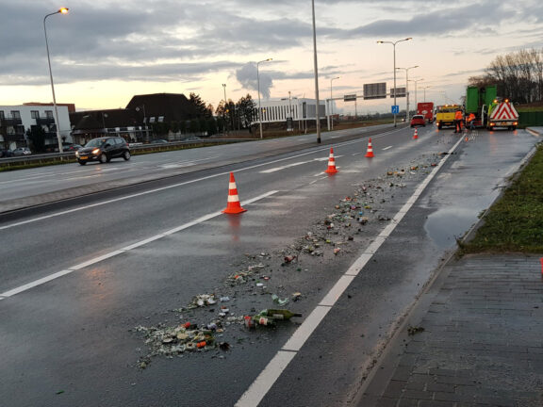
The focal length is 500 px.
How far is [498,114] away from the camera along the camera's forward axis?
38.7 meters

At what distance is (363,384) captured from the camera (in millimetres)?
3537

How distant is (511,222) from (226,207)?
6051 millimetres

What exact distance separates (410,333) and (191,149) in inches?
1613

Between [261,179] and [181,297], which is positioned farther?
[261,179]

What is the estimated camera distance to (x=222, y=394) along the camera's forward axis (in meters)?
3.64

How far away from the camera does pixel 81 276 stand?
673 cm

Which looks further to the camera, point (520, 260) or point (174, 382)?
point (520, 260)

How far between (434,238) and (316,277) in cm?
263

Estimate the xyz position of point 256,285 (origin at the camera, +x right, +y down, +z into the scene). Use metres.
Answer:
(-0.17, 0.98, 5.99)

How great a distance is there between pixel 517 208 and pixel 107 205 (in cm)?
913

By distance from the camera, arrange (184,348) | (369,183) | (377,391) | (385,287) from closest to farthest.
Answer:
(377,391)
(184,348)
(385,287)
(369,183)

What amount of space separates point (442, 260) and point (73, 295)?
4.66m

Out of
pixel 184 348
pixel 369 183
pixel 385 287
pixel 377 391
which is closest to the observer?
pixel 377 391

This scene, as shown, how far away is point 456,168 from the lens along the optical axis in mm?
16975

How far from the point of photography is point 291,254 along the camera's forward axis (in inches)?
286

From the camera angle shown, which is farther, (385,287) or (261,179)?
(261,179)

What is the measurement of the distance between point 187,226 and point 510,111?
1415 inches

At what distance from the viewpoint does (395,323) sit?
468cm

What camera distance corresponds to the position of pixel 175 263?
712cm

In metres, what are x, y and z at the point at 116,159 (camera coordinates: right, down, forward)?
(-10.81, -3.07, 35.97)

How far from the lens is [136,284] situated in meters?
6.29

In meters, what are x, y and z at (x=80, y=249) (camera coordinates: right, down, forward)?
(-3.03, 0.73, 8.22)
